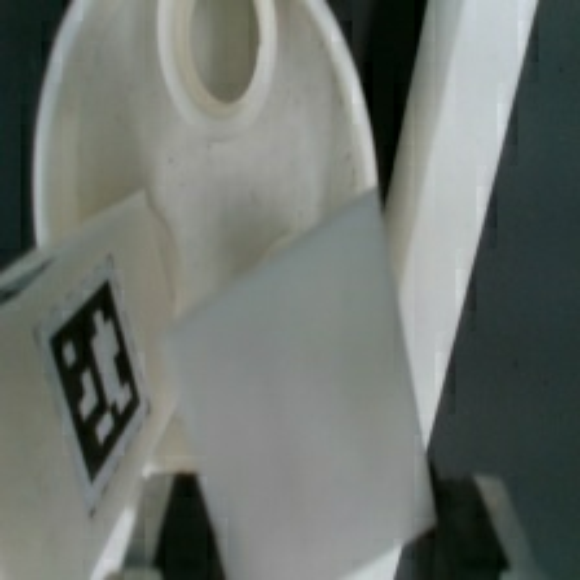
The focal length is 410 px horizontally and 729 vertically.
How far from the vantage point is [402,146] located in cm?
14.2

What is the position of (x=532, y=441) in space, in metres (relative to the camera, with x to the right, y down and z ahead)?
(0.100, 0.037, 0.173)

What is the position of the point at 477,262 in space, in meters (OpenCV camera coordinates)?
(0.070, -0.005, 0.157)

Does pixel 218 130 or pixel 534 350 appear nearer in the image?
pixel 218 130

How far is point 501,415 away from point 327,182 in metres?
0.093

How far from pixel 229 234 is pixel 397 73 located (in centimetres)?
6.7

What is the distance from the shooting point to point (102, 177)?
14.3 cm

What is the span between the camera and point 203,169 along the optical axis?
14.4cm

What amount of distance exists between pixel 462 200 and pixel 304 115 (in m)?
0.054

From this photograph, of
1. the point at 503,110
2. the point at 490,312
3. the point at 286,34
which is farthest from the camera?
the point at 490,312

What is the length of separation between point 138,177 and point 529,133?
14.1cm

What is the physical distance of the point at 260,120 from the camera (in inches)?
5.58

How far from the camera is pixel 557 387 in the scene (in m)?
0.169

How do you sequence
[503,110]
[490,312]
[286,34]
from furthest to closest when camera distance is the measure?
[490,312] > [286,34] > [503,110]

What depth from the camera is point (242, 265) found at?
0.150 metres

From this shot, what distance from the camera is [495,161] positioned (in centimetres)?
12.0

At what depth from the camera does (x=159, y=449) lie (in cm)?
14.8

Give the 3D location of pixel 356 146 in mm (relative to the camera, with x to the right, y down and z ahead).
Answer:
(20, -26, 135)

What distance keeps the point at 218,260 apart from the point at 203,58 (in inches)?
1.56

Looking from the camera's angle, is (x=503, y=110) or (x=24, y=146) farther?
(x=24, y=146)

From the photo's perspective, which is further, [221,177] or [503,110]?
[221,177]

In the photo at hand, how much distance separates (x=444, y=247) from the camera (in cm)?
12.4

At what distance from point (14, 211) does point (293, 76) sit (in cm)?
10.2
